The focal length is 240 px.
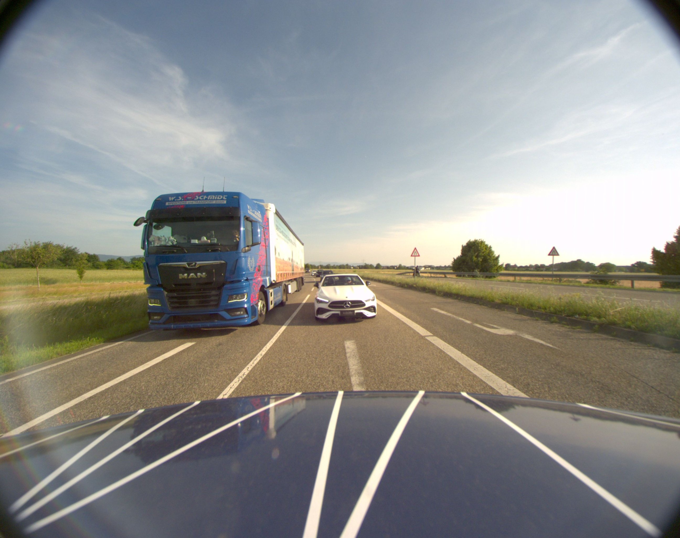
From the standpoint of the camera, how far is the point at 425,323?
7138mm

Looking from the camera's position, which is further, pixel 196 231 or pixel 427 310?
pixel 427 310

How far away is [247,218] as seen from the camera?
6.50 meters

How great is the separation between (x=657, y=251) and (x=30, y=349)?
35459 millimetres

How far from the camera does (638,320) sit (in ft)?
16.9

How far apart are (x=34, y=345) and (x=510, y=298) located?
47.2ft

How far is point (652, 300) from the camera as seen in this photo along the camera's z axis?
9516 millimetres

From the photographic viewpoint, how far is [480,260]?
3137 centimetres

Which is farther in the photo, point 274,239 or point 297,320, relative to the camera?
point 274,239

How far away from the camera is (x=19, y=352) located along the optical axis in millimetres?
5581

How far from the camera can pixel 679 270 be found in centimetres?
1794

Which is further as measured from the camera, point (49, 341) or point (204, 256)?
point (49, 341)

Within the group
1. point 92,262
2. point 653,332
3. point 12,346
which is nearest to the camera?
point 653,332

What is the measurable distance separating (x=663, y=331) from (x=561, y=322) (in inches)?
62.7

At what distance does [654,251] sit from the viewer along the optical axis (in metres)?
18.3

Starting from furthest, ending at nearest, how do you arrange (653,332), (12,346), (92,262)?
1. (92,262)
2. (12,346)
3. (653,332)

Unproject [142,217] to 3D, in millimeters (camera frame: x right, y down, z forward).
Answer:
(-4689, -1282, 5636)

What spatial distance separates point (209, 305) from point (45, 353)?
4.54 meters

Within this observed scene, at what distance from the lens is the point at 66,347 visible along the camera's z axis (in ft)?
20.5

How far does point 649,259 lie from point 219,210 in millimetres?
30706

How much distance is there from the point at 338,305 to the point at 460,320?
392cm

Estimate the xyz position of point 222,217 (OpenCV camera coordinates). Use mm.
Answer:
(-2881, -1299, 5776)

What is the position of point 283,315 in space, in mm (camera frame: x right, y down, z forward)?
(-2199, 1659, 9051)
